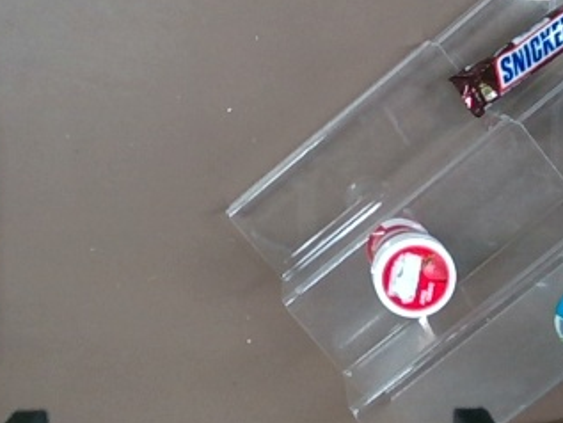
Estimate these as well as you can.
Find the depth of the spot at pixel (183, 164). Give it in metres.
Looks like 0.603 m.

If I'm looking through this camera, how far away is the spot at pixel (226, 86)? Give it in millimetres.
591 mm from the camera.

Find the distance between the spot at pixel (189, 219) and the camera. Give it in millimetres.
Close to 611 mm.

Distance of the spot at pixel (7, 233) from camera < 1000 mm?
Yes

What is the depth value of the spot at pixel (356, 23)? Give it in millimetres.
Depth: 577 mm.

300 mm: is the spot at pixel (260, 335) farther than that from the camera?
Yes

